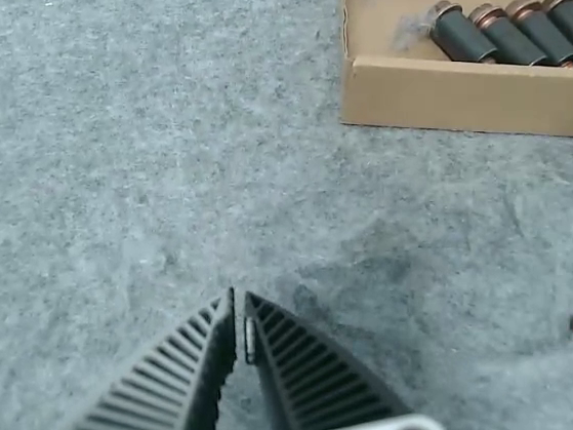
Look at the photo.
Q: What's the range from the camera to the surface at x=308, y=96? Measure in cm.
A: About 23.4 cm.
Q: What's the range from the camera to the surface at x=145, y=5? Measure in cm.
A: About 27.0 cm.
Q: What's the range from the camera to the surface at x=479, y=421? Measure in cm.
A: About 16.1 cm.
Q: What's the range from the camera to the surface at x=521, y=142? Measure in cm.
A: About 21.4 cm.
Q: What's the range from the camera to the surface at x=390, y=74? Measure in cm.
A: About 20.4 cm.
